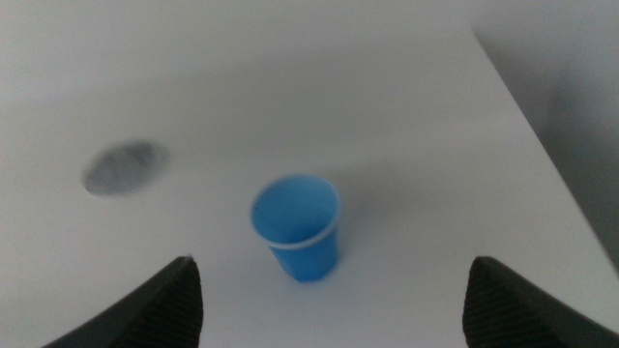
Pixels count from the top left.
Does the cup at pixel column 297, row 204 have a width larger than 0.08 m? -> Nope.
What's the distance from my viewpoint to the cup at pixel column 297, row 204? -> About 36 cm.
